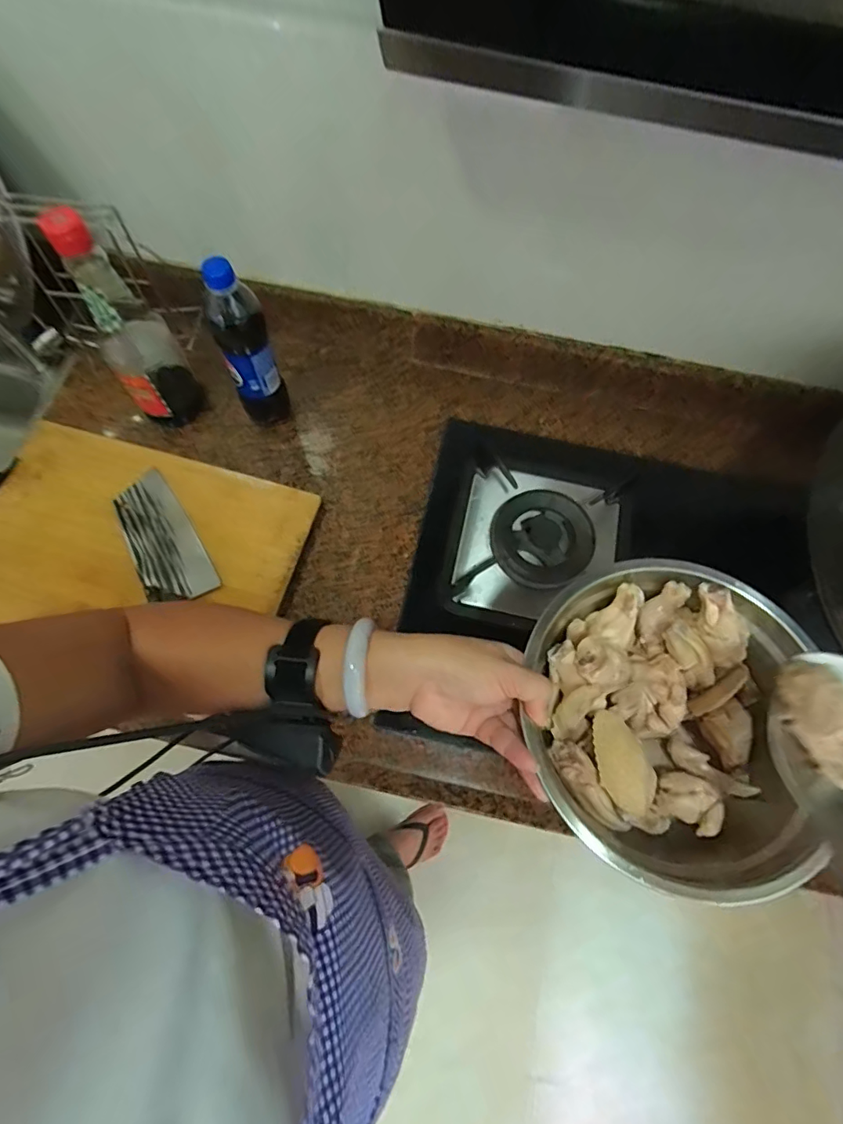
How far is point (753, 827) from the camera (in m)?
0.338
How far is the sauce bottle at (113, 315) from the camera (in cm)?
61.1
